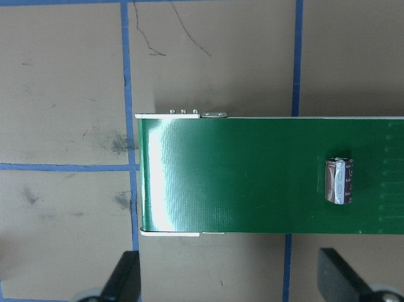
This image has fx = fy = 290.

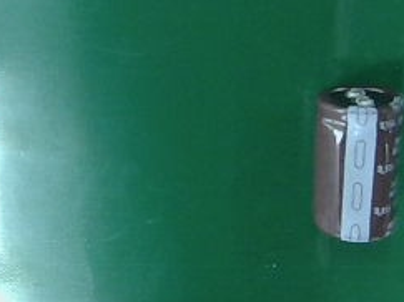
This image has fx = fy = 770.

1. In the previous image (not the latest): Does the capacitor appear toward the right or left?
right
